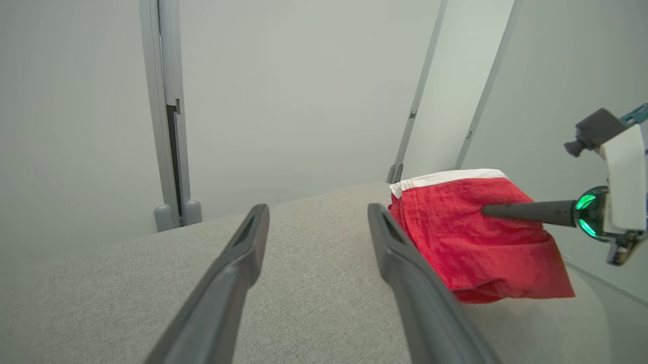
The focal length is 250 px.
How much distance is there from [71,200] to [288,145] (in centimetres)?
54.9

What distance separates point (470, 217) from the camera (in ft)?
0.931

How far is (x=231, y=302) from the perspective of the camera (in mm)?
63

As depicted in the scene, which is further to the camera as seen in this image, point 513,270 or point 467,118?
point 467,118

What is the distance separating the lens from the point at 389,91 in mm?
1024

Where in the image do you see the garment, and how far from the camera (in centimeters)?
(481, 247), 26.1 centimeters

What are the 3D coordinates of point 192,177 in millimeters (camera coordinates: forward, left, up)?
(650, 349, 37)

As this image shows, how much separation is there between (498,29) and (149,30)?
129.3 cm

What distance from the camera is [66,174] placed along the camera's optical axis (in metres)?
0.478

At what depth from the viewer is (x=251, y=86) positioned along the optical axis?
2.154 ft

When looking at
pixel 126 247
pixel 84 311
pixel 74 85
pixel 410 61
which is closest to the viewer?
pixel 84 311

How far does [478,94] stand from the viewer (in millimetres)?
1150

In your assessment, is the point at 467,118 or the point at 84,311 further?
the point at 467,118

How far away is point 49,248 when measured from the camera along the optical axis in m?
0.503

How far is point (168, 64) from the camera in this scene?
1.716ft

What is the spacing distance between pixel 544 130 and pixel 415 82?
0.534m

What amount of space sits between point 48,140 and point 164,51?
0.281m

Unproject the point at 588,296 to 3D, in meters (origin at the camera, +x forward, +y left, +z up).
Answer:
(0.352, -0.400, -0.160)
